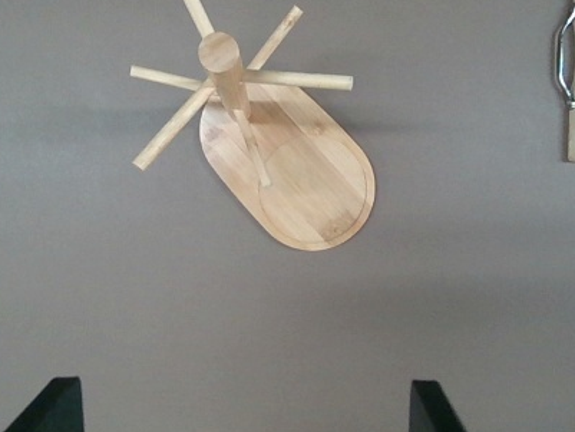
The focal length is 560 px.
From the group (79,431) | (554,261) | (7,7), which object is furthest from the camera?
(554,261)

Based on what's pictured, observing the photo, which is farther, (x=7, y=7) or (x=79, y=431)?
(x=7, y=7)

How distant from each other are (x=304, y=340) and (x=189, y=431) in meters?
0.17

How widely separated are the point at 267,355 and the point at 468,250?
0.26m

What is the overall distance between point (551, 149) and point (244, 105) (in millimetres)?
365

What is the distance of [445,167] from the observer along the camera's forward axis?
2.061 ft

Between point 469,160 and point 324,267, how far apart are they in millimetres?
204

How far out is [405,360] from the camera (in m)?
0.64

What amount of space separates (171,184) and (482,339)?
39.6 centimetres

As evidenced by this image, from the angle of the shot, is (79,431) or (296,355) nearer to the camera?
(79,431)

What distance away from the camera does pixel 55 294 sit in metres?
0.62

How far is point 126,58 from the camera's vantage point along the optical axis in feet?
1.98

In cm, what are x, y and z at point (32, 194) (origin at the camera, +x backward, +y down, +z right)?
(-60.9, -2.4, -28.2)

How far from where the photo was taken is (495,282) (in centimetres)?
64.0

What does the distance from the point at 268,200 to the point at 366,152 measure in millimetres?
121

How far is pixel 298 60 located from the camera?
24.13 inches

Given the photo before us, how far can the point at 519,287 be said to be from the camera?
0.64 meters

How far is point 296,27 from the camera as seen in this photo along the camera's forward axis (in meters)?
0.61

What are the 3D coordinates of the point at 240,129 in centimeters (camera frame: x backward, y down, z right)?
(-60.1, -9.4, -5.1)

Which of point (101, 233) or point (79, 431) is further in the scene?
point (101, 233)

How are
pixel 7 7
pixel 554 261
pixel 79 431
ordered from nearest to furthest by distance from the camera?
1. pixel 79 431
2. pixel 7 7
3. pixel 554 261

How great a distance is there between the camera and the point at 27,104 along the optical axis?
1.976 ft

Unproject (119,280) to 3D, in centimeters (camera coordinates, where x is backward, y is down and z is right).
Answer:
(-62.0, 7.2, -18.7)
